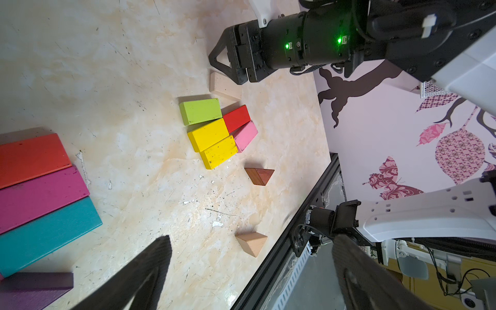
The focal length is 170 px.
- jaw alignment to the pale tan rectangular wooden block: left by 4.3 cm / up by 4.1 cm
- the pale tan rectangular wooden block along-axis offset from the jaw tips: 24.3 cm
